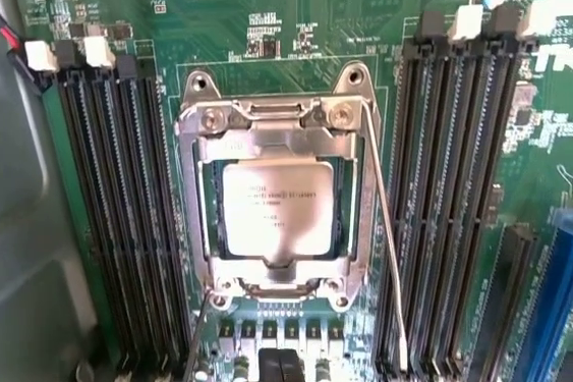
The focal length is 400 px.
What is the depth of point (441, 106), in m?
0.140
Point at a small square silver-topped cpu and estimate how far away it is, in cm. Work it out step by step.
Position in the image: (278, 200)
Edges: (224, 212), (333, 208)
Span in the image = sqrt((333 - 224)^2 + (212 - 208)^2) = 109 px
True span ≈ 4.3 cm
Distance = focal length * true span / span in the image = 400 * 4.3 / 109 = 15.8 cm
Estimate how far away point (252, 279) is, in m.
0.172
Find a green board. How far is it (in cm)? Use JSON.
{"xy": [198, 34], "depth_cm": 14.0}
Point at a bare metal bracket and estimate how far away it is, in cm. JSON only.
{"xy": [300, 125], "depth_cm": 14.4}
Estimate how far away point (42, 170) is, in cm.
16.0
